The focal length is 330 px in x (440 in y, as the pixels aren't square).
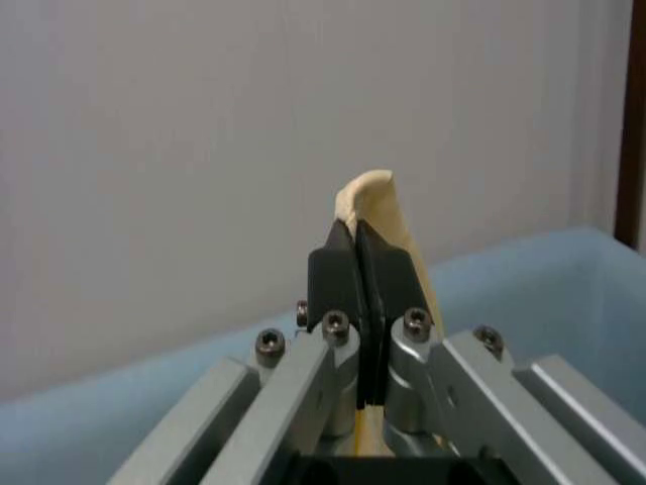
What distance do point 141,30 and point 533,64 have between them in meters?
0.78

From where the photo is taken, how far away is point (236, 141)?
0.58 metres

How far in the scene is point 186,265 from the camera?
0.59 m

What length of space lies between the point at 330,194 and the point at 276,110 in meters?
0.16

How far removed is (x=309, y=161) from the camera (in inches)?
24.62

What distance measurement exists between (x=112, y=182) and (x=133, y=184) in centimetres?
3.1

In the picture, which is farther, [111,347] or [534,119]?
[534,119]

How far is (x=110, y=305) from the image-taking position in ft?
1.84

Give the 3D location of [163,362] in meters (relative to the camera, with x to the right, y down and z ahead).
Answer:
(-0.249, 0.141, 0.517)

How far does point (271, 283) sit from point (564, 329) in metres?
0.62

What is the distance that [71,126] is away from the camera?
493 mm

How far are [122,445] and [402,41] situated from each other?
702mm

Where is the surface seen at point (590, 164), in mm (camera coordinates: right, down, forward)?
(656, -144, 787)

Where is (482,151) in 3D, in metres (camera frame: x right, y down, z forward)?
(0.368, -0.157, 0.737)

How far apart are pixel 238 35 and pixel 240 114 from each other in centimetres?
9.4

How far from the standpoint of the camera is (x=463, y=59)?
67.5 centimetres

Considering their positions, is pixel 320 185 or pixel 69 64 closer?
pixel 69 64

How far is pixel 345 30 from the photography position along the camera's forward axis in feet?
1.93

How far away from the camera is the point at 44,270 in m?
0.52

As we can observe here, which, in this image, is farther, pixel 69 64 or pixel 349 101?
pixel 349 101

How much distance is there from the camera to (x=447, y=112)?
2.265 feet
